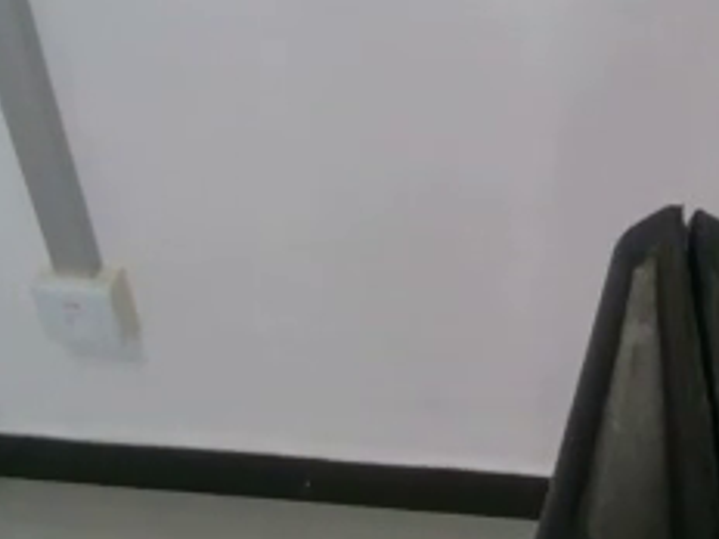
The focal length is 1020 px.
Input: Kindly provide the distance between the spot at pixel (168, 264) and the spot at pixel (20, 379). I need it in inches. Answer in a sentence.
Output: From the spot at pixel (168, 264) to the spot at pixel (20, 379) it is 8.2 inches.
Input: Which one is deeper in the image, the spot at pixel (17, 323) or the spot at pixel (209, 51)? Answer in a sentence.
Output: Comparing the spot at pixel (17, 323) and the spot at pixel (209, 51), the more distant object is the spot at pixel (17, 323).
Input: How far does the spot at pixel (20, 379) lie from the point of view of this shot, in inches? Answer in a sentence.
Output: From where the picture was taken, the spot at pixel (20, 379) is about 38.4 inches away.
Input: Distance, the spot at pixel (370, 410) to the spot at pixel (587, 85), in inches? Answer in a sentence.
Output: The distance separating the spot at pixel (370, 410) and the spot at pixel (587, 85) is roughly 14.9 inches.
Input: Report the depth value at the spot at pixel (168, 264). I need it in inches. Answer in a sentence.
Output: The camera is separated from the spot at pixel (168, 264) by 34.0 inches.
